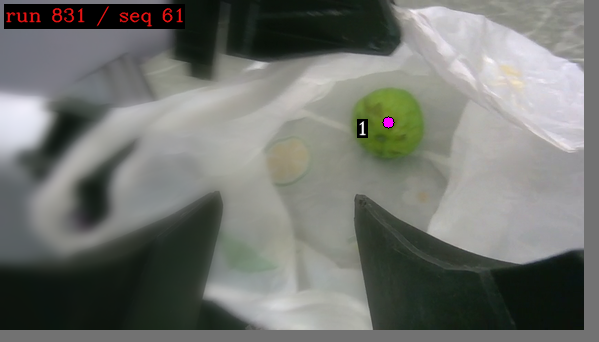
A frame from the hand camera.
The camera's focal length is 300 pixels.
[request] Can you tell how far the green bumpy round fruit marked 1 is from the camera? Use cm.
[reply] 28.1 cm
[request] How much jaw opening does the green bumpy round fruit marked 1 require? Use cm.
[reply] 6.9 cm
